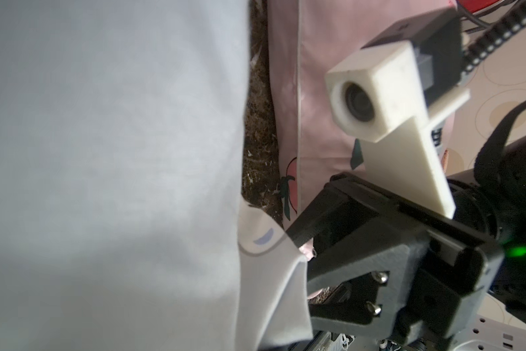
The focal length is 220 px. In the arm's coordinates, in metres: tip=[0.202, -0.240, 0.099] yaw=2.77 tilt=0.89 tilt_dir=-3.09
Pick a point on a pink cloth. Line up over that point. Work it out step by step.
Pink cloth: at (318, 29)
Going straight down, the gripper lands at: (163, 260)
Gap right in the image ≈ 0.101 m
Gap up in the image ≈ 0.156 m
Image right, in the arm's axes = (cos(yaw), sin(yaw)) = (cos(2.77), sin(2.77)) = (-0.932, 0.363)
Image up, in the arm's axes = (-sin(yaw), cos(yaw)) = (-0.363, -0.932)
Move = gap right · image right + gap up · image up = 0.101 · (-0.932, 0.363) + 0.156 · (-0.363, -0.932) = (-0.151, -0.109) m
New position = tip + move = (0.202, -0.240) + (-0.151, -0.109) = (0.051, -0.349) m
Length of the move = √((-0.151)² + (-0.109)²) = 0.186 m
Already lined up (within 0.02 m)? 0.186 ≥ 0.02, so no
